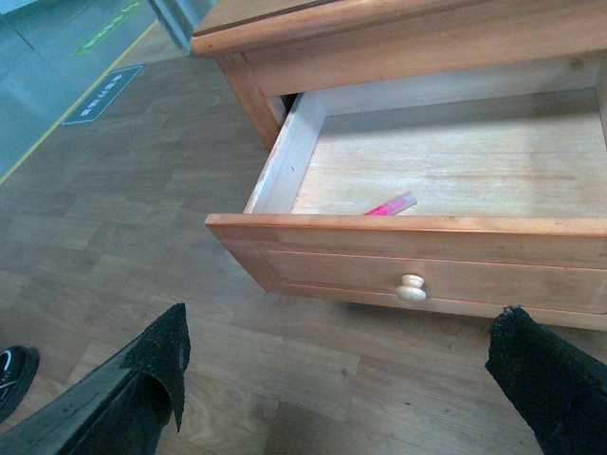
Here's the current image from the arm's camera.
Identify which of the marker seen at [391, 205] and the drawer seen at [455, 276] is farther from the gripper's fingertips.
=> marker
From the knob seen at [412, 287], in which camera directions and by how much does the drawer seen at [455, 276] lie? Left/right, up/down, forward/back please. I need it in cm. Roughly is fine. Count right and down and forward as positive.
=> [+3, -1, -1]
